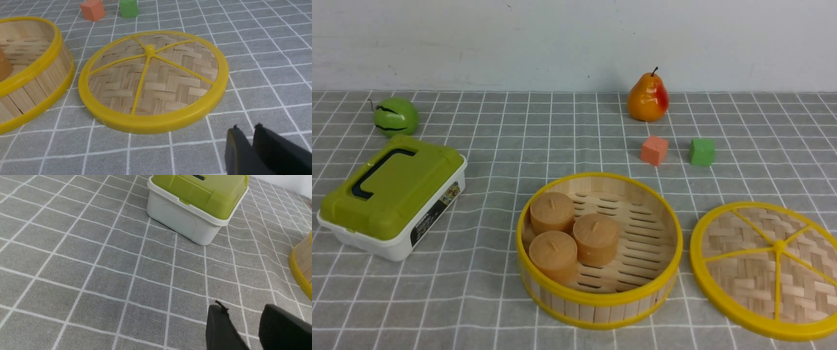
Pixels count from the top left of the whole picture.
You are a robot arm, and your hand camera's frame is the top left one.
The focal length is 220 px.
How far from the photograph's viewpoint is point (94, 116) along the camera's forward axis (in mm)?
289

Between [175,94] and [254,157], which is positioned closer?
[254,157]

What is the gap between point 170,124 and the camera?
260mm

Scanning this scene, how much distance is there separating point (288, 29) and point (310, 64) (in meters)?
0.11

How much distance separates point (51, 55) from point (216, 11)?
1.182 ft

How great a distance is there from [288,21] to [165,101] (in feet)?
1.08

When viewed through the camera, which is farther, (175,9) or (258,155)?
(175,9)

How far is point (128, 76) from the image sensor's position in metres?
0.31

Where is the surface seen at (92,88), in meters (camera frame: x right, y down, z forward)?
(-0.089, -0.001, 0.310)

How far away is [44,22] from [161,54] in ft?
0.71

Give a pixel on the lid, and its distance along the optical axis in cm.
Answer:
(151, 80), 29.7 cm

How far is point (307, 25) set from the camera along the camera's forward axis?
41.5 centimetres

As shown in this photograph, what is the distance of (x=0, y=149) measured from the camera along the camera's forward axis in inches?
10.75

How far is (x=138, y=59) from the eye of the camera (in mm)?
327

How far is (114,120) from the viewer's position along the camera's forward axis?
26.9cm

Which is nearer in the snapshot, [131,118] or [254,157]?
[254,157]

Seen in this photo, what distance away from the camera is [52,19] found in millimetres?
542

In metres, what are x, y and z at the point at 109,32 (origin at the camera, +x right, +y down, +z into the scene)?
(-0.099, -0.122, 0.471)
